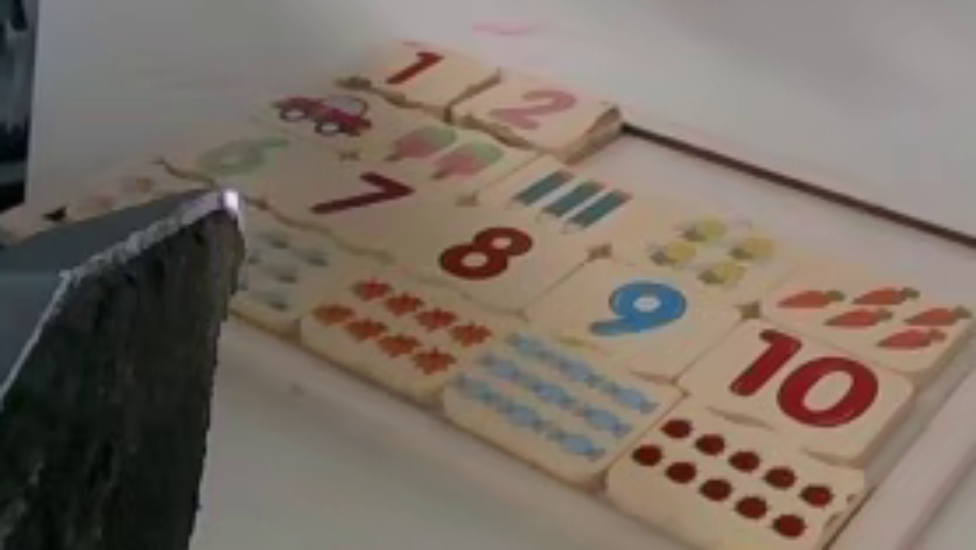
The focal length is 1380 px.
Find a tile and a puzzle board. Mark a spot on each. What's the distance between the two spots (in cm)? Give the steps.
Tile: pixel (711, 481), depth ≈ 21.8 cm
Puzzle board: pixel (711, 324), depth ≈ 25.7 cm
Difference across the image ≈ 2.0 cm
Depth difference = 25.7 − 21.8 = 3.9 cm
Distance = √(difference across the image² + depth difference²) = √(2.0² + 3.9²) = 4.4 cm
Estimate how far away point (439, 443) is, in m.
0.231
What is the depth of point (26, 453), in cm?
6.6
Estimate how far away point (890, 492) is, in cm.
21.8
